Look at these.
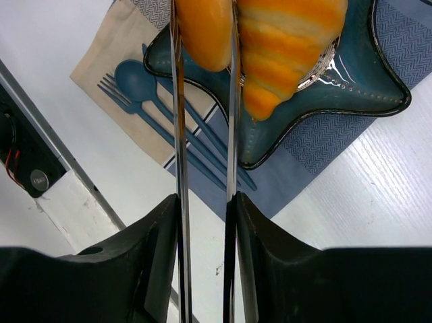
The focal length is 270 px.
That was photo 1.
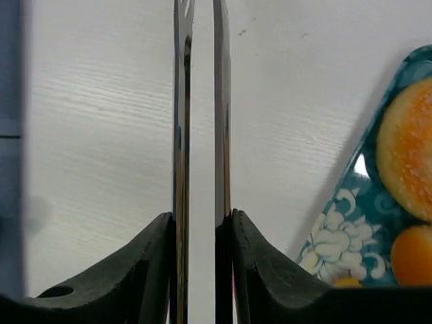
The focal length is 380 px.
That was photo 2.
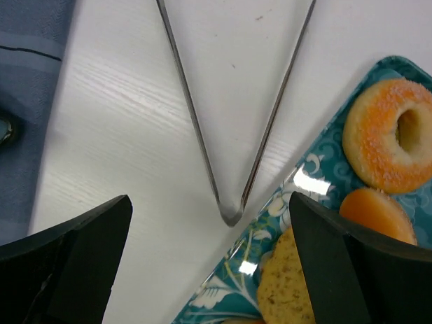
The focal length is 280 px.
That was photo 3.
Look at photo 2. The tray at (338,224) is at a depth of 273 mm.
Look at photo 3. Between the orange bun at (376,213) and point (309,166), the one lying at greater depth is point (309,166).
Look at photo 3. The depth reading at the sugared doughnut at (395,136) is 227 mm.
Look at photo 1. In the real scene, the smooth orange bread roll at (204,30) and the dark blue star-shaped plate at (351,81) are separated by 132 mm, point to point.
